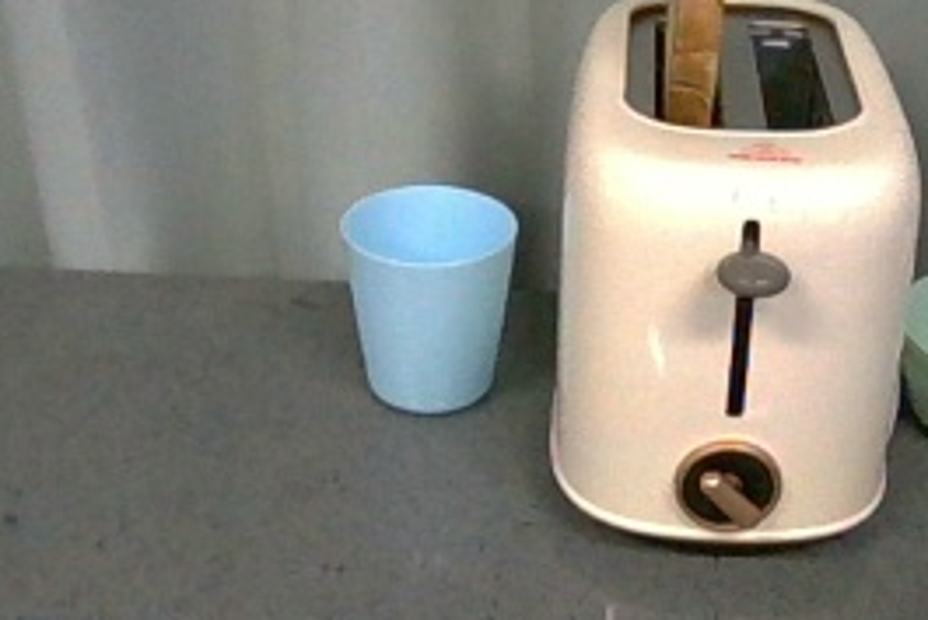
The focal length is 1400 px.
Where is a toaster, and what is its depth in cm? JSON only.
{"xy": [740, 250], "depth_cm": 47.9}
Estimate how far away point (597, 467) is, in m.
0.547
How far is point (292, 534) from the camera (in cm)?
56.6
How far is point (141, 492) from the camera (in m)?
0.586
